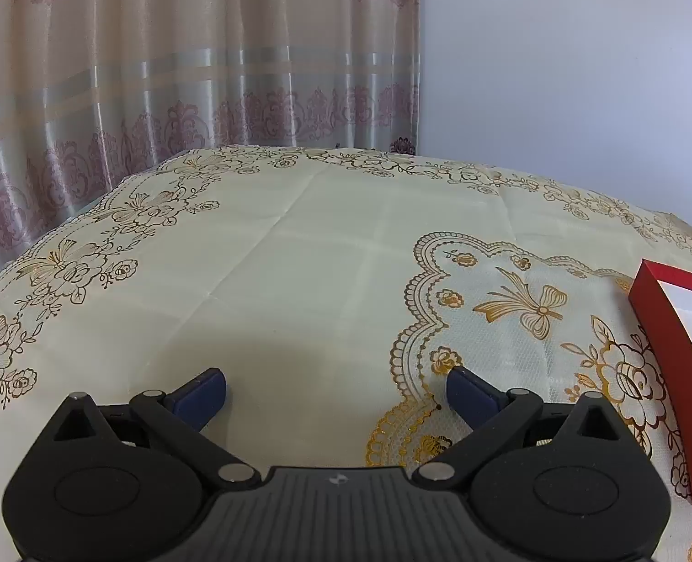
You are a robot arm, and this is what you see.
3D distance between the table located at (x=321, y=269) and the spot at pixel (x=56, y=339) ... 19.2 centimeters
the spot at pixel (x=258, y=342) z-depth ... 17.6 centimeters
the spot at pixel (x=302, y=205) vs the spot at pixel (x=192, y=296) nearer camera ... the spot at pixel (x=192, y=296)
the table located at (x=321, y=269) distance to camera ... 23.0 centimeters
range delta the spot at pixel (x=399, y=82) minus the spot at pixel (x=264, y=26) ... 41.6 centimeters
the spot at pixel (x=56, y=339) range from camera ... 16.4 centimeters
